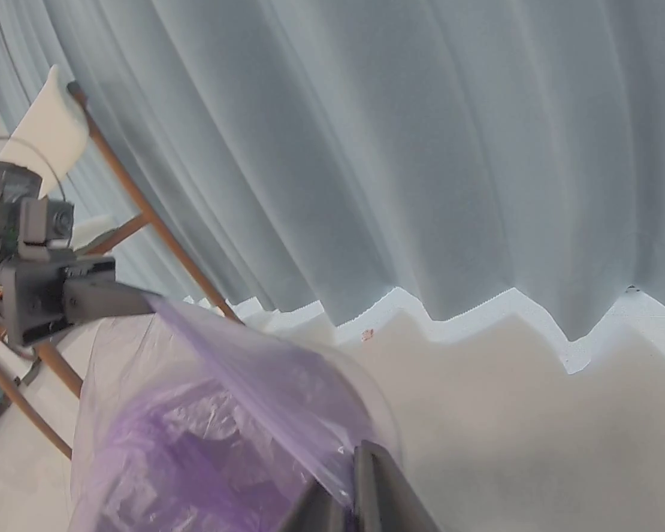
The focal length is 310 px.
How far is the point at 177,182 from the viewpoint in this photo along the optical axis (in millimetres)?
707

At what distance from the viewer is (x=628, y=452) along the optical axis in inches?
7.48

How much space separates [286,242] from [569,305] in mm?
434

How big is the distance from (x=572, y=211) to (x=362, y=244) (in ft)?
1.155

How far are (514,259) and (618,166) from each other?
21.6 centimetres

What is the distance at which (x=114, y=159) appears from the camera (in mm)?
597

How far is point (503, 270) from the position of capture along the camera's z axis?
434 mm

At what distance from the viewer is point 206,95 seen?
43.3 centimetres

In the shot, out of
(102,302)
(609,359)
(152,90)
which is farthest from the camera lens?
(152,90)

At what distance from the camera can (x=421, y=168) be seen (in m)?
0.371

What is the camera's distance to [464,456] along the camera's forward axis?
0.293m

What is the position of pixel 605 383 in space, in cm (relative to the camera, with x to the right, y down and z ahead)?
(31.1, 12.9, 26.1)

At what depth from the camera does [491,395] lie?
335 mm

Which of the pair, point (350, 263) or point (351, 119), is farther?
point (350, 263)

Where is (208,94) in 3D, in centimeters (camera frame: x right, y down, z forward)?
(-18.9, -25.9, 43.1)

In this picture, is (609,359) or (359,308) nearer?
(609,359)

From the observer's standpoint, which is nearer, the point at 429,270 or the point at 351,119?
the point at 351,119

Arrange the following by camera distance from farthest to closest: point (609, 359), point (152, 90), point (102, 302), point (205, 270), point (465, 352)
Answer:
point (205, 270)
point (152, 90)
point (465, 352)
point (609, 359)
point (102, 302)

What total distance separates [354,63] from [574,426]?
46.6cm

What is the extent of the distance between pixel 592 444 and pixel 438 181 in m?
0.352

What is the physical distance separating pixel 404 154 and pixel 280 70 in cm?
24.7

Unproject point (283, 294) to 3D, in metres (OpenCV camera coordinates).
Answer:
(-0.115, 0.064, 0.717)

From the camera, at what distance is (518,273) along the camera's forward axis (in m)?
0.428
